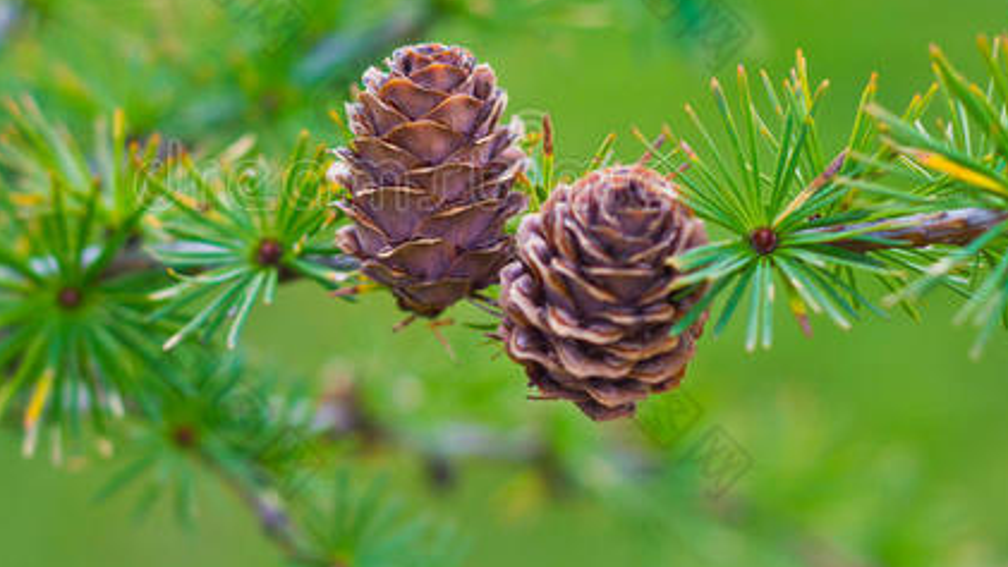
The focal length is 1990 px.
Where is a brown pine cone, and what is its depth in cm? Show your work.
Pixel: (429, 178)
Endpoints: (429, 46), (429, 316)
Span in the image = 316 - 46 = 270 px
True span ~ 2.9 cm
Distance from the camera = focal length * true span / span in the image = 1990 * 2.9 / 270 = 21.4 cm
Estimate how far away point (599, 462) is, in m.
0.353
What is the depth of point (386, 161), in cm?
21.1
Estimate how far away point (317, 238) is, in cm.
22.5
